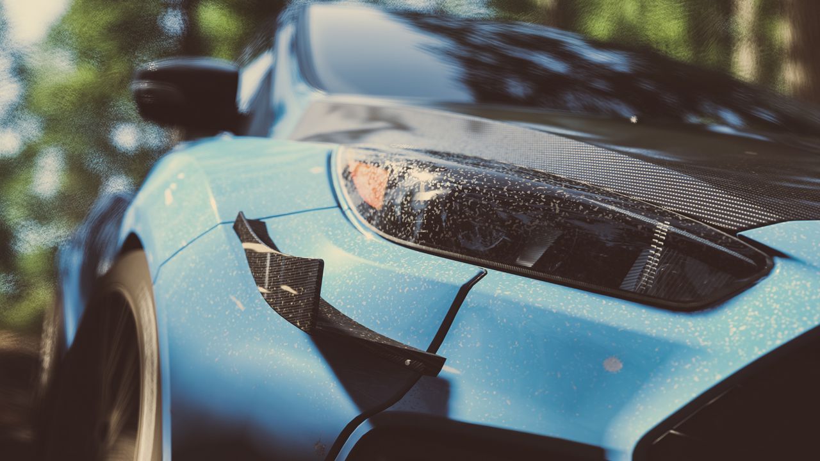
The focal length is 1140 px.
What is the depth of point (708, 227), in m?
1.357
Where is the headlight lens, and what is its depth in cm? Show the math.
Location: (543, 225)
Endpoints: (339, 173), (756, 278)
Span in pixels = sqrt((756 - 339)**2 + (278 - 173)**2) = 430 px
Actual span ~ 53.2 cm
Depth = focal length * actual span / span in pixels = 1140 * 53.2 / 430 = 141.0 cm
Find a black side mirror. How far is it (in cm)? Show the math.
Location: (189, 93)
Endpoints: (131, 86), (236, 101)
Span in pixels = sqrt((236 - 131)**2 + (101 - 86)**2) = 106 px
Actual span ~ 22.0 cm
Depth = focal length * actual span / span in pixels = 1140 * 22.0 / 106 = 236.6 cm
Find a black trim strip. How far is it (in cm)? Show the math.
Location: (453, 312)
Endpoints: (429, 352), (482, 267)
Span in pixels = sqrt((482 - 429)**2 + (352 - 267)**2) = 100 px
Actual span ~ 12.0 cm
Depth = focal length * actual span / span in pixels = 1140 * 12.0 / 100 = 136.8 cm
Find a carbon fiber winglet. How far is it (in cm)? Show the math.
Location: (309, 305)
Endpoints: (234, 230), (434, 376)
Span in pixels = sqrt((434 - 234)**2 + (376 - 230)**2) = 248 px
Actual span ~ 31.4 cm
Depth = focal length * actual span / span in pixels = 1140 * 31.4 / 248 = 144.3 cm
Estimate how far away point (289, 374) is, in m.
1.426
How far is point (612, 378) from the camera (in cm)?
126.3
